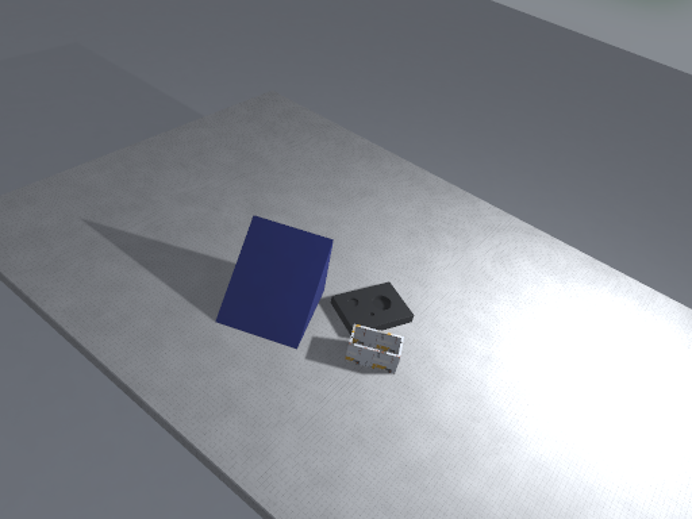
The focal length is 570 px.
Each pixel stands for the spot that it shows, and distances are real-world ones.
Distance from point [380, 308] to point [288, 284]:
7.7 in
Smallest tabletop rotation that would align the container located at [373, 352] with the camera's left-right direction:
12 deg
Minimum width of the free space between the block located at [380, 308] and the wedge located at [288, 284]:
0.9 in
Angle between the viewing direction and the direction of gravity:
49 deg
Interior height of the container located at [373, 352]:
1.7 in
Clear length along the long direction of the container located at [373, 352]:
3.3 in
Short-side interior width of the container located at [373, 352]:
1.6 in
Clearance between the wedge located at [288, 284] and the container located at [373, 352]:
3.3 in
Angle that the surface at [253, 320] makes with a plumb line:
50 deg
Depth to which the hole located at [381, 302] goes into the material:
0.5 in
